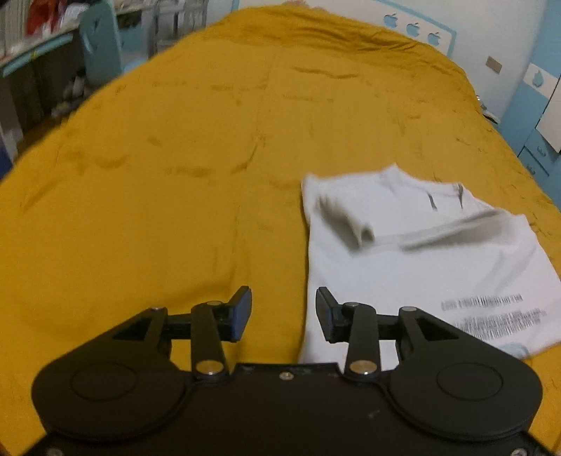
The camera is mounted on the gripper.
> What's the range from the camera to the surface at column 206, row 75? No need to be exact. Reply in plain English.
That's 59 cm.
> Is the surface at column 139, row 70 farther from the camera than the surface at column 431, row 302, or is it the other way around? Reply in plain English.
The surface at column 139, row 70 sits farther back.
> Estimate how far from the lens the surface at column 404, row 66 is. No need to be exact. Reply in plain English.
It's about 111 cm away.
